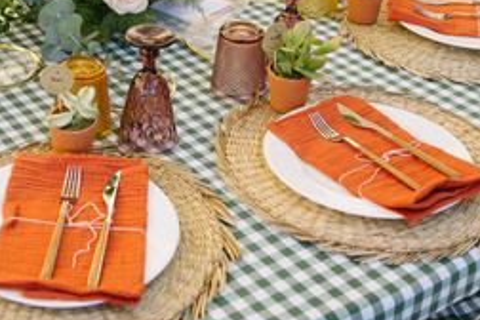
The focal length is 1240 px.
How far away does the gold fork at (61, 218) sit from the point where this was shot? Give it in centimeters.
Roughly 141.7 cm.
